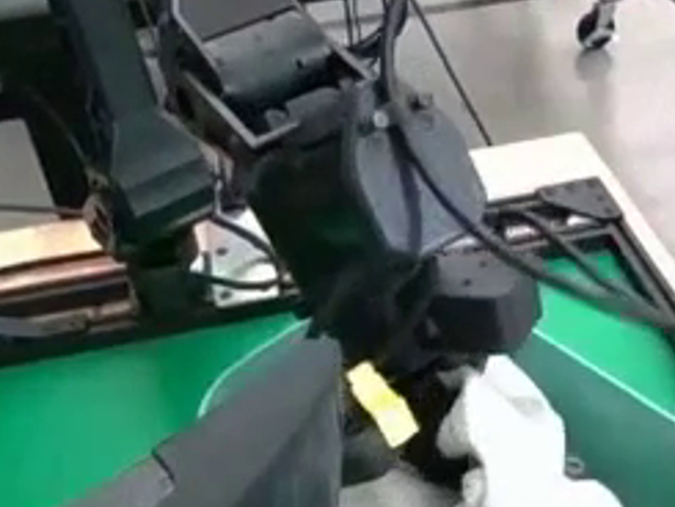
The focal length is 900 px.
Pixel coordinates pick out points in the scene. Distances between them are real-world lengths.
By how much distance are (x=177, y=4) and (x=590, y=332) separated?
1.362 feet

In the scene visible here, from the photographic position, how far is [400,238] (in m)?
0.37

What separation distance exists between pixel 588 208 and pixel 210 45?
1.485 ft

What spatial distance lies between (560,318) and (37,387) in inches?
16.02

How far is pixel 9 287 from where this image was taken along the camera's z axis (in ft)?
2.56

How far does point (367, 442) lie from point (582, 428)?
182mm

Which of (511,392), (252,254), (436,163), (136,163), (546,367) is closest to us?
(436,163)

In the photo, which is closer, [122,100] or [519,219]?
[122,100]

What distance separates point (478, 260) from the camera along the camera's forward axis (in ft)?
1.43

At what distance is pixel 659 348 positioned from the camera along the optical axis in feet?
2.16

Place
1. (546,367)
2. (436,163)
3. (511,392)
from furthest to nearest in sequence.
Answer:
1. (546,367)
2. (511,392)
3. (436,163)

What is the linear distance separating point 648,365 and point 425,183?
1.145 feet

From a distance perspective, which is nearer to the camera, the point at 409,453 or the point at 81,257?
the point at 409,453

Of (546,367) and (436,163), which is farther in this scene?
(546,367)

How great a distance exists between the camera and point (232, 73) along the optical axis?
0.41 metres

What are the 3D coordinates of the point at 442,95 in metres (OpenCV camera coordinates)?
(0.323, -0.480, 2.672)

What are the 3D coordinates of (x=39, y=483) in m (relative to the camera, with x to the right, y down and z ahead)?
(-0.201, 0.157, 0.637)

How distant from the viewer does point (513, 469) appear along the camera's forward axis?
41.4cm

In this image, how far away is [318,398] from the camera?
9.0 centimetres

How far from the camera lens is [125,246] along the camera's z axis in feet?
2.21

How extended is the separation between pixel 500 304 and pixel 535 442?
0.08 metres

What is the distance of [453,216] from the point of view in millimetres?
380

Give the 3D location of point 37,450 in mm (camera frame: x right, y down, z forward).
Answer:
(-210, 139, 659)
